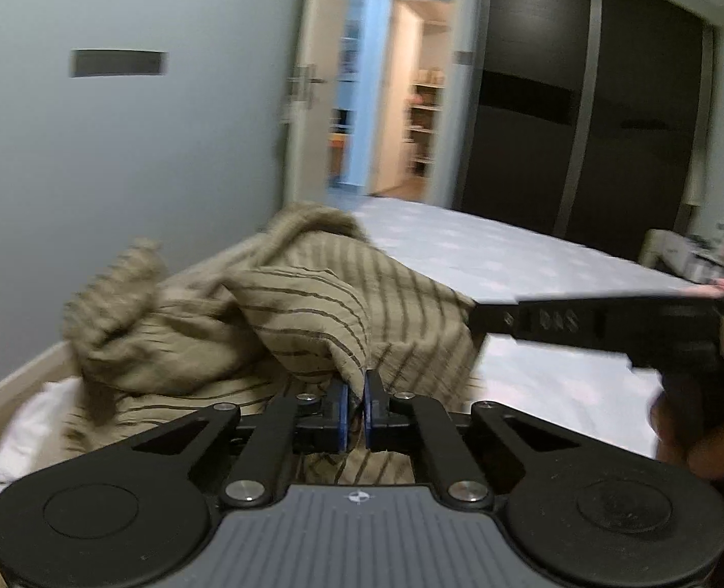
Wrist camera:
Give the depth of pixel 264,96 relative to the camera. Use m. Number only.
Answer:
1.679
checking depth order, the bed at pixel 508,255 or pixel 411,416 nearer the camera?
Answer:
pixel 411,416
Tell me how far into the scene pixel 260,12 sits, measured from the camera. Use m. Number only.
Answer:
1.394
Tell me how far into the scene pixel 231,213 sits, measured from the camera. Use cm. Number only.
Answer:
175.4
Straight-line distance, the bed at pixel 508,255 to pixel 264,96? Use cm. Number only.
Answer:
139.8
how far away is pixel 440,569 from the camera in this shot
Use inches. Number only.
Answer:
1.7
